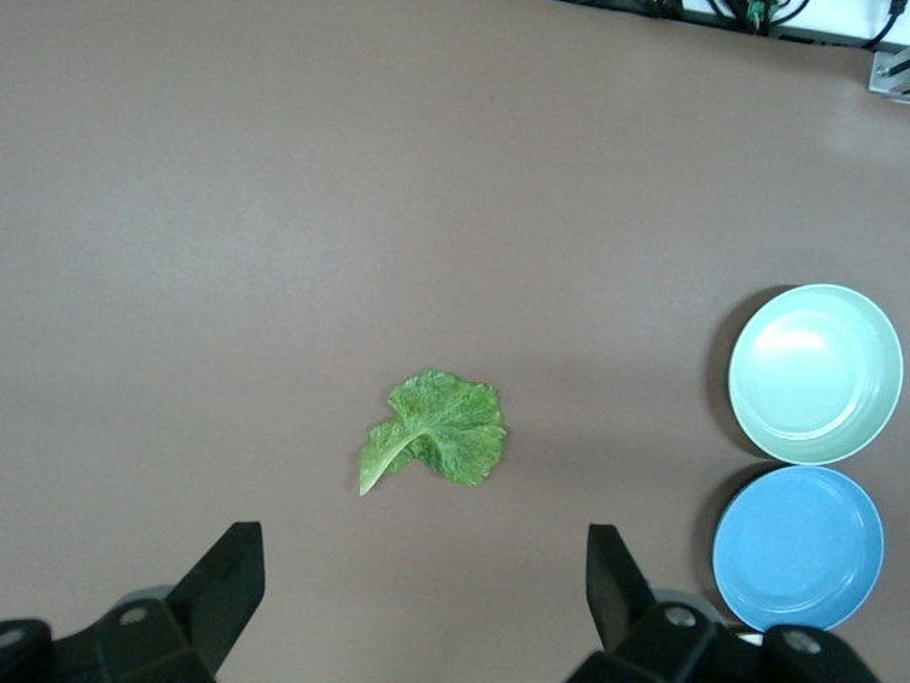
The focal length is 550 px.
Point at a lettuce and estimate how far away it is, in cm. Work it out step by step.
Pixel: (447, 426)
Endpoints: (369, 433), (501, 423)
Apparent size = sqrt((501 - 369)^2 + (433 - 423)^2) = 132 px
Actual size: about 14.1 cm
Depth = focal length * actual size / apparent size = 550 * 14.1 / 132 = 58.8 cm
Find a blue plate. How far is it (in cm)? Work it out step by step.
Pixel: (801, 537)
Endpoints: (714, 548), (883, 548)
Apparent size = 883 - 714 = 169 px
Actual size: about 19.8 cm
Depth = focal length * actual size / apparent size = 550 * 19.8 / 169 = 64.4 cm
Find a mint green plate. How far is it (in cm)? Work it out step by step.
Pixel: (816, 363)
Endpoints: (816, 285), (816, 464)
Apparent size = 464 - 285 = 179 px
Actual size: about 19.8 cm
Depth = focal length * actual size / apparent size = 550 * 19.8 / 179 = 60.8 cm
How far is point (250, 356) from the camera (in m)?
0.58
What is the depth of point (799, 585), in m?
0.63
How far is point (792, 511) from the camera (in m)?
0.62
